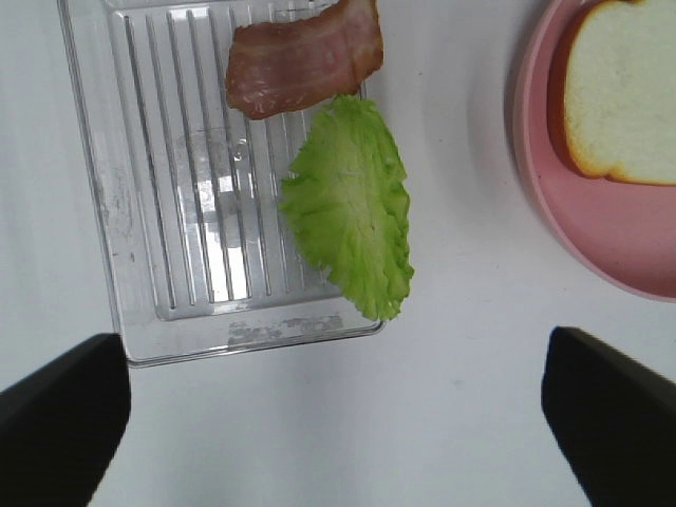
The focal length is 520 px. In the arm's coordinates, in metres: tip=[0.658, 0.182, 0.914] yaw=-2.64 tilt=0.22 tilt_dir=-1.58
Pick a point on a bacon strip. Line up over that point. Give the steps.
Bacon strip: pixel (285, 66)
Going straight down, the gripper lands at: (296, 232)
Offset right in the image ~ -0.006 m
Offset up in the image ~ 0.091 m
Image right, in the arm's axes = (cos(yaw), sin(yaw)) = (cos(-2.64), sin(-2.64)) = (-0.877, -0.481)
Image up, in the arm's axes = (-sin(yaw), cos(yaw)) = (0.481, -0.877)
Move = offset right * image right + offset up * image up = -0.006 * (-0.877, -0.481) + 0.091 * (0.481, -0.877) = (0.049, -0.077) m
New position = tip + move = (0.658, 0.182) + (0.049, -0.077) = (0.707, 0.105) m
Length of the move = sqrt(0.049**2 + (-0.077)**2) = 0.091 m
Lined up to begin with (within 0.02 m)? 0.091 >= 0.02, so no
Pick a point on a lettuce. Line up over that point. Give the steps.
Lettuce: pixel (343, 206)
Going straight down, the gripper lands at: (296, 232)
Offset right in the image ~ 0.025 m
Offset up in the image ~ 0.017 m
Image right, in the arm's axes = (cos(yaw), sin(yaw)) = (cos(-2.64), sin(-2.64)) = (-0.877, -0.481)
Image up, in the arm's axes = (-sin(yaw), cos(yaw)) = (0.481, -0.877)
Move = offset right * image right + offset up * image up = 0.025 * (-0.877, -0.481) + 0.017 * (0.481, -0.877) = (-0.014, -0.027) m
New position = tip + move = (0.658, 0.182) + (-0.014, -0.027) = (0.644, 0.155) m
Length of the move = sqrt((-0.014)**2 + (-0.027)**2) = 0.030 m
Lined up to begin with (within 0.02 m)? 0.030 >= 0.02, so no
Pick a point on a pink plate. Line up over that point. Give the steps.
Pink plate: pixel (616, 226)
Going straight down, the gripper lands at: (296, 232)
Offset right in the image ~ 0.193 m
Offset up in the image ~ 0.004 m
Image right, in the arm's axes = (cos(yaw), sin(yaw)) = (cos(-2.64), sin(-2.64)) = (-0.877, -0.481)
Image up, in the arm's axes = (-sin(yaw), cos(yaw)) = (0.481, -0.877)
Move = offset right * image right + offset up * image up = 0.193 * (-0.877, -0.481) + 0.004 * (0.481, -0.877) = (-0.167, -0.096) m
New position = tip + move = (0.658, 0.182) + (-0.167, -0.096) = (0.491, 0.086) m
Length of the move = sqrt((-0.167)**2 + (-0.096)**2) = 0.193 m
Lined up to begin with (within 0.02 m)? 0.193 >= 0.02, so no
